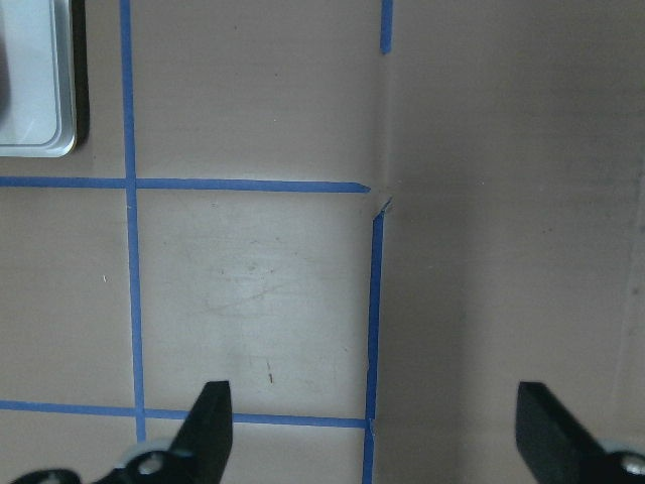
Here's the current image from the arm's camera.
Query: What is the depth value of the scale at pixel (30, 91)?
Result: Roughly 42.1 centimetres from the viewpoint.
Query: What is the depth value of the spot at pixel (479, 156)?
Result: Roughly 43.4 centimetres from the viewpoint.
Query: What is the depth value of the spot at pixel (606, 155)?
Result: Roughly 43.1 centimetres from the viewpoint.
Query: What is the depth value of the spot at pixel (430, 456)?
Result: Roughly 48.7 centimetres from the viewpoint.
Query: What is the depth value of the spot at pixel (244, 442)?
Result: Roughly 49.2 centimetres from the viewpoint.
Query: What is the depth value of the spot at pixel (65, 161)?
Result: Roughly 45.0 centimetres from the viewpoint.
